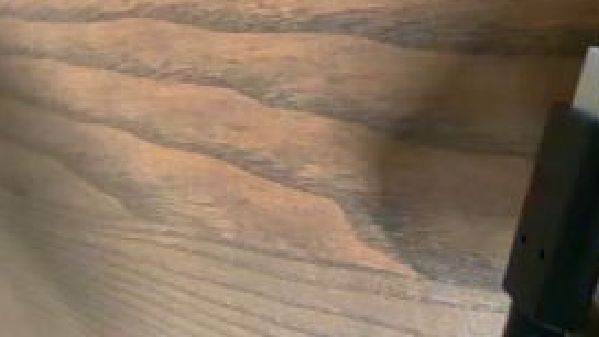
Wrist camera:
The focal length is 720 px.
Question: What's the camera depth reading for pixel (516, 12)? A rough figure will do.
Answer: about 0.08 m

Question: What distance is pixel (545, 62) from the camera at? A rough figure will do.
Answer: about 0.08 m

Question: How far is pixel (175, 309) from where the picture was taken? A rough figure will do.
Answer: about 0.18 m

Question: Depth reading at pixel (439, 131)? A rough figure will do.
Answer: about 0.10 m

